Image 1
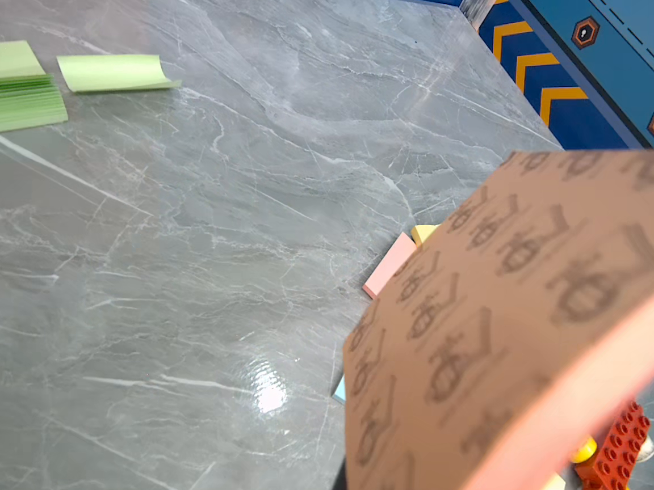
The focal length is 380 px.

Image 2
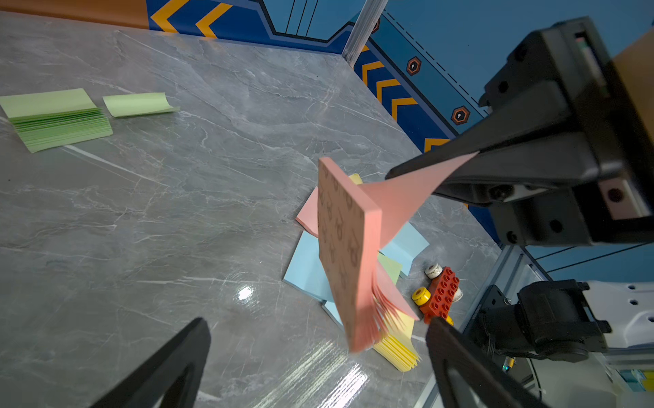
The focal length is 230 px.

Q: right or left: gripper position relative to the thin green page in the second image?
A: Right
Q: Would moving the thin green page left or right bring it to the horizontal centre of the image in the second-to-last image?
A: Right
